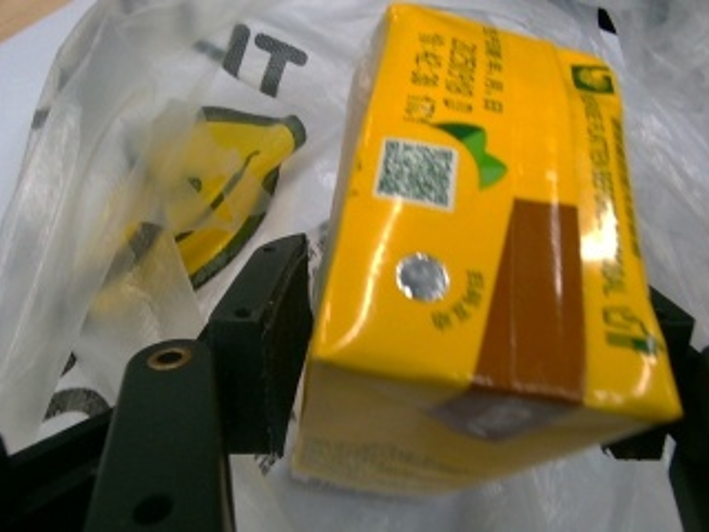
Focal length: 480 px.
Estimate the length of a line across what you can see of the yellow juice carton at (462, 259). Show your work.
Real span ≈ 3.7 cm
Endpoints: (330, 238), (645, 290)
Span in the image = √((645 − 330)² + (290 − 238)²) = 319 px
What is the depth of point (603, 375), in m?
0.050
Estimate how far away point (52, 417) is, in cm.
11.1
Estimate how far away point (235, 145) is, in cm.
17.3
